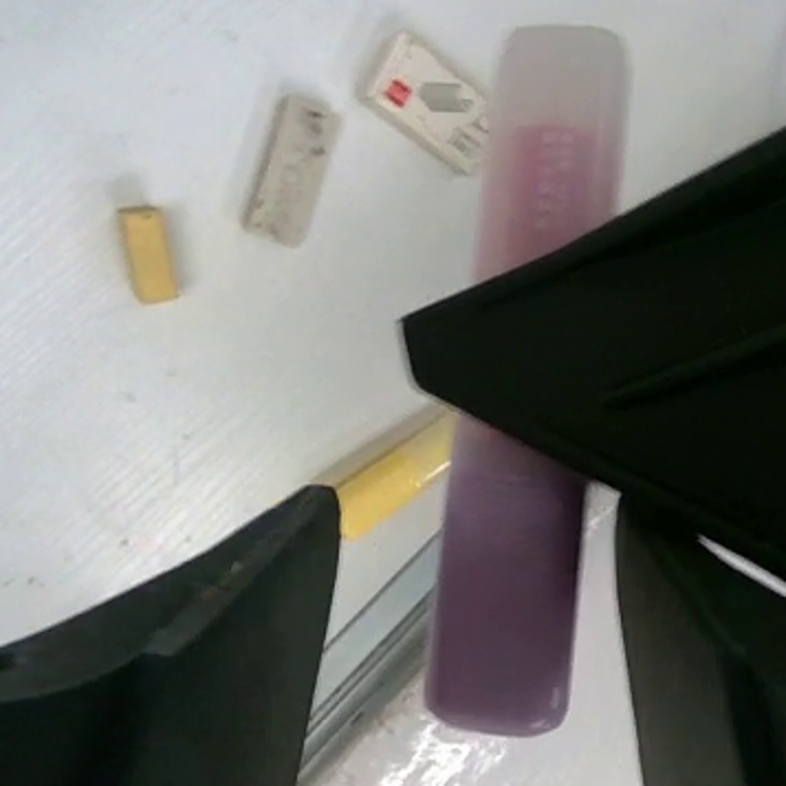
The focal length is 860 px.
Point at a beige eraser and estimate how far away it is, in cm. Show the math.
Location: (146, 230)
Edge pixels: (139, 207), (158, 302)
Span in the image = √((158 - 139)² + (302 - 207)²) = 97 px
True span ≈ 3.3 cm
Distance from the camera = focal length × true span / span in the image = 860 × 3.3 / 97 = 29.3 cm
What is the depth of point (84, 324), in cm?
31.1
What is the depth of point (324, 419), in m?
0.368
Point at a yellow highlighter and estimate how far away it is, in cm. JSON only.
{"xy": [390, 481], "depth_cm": 38.1}
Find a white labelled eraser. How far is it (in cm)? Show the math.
Location: (415, 86)
Edge pixels: (411, 135), (458, 73)
Span in the image = √((458 - 411)² + (135 - 73)²) = 78 px
True span ≈ 3.1 cm
Distance from the camera = focal length × true span / span in the image = 860 × 3.1 / 78 = 34.2 cm
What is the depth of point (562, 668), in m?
0.137
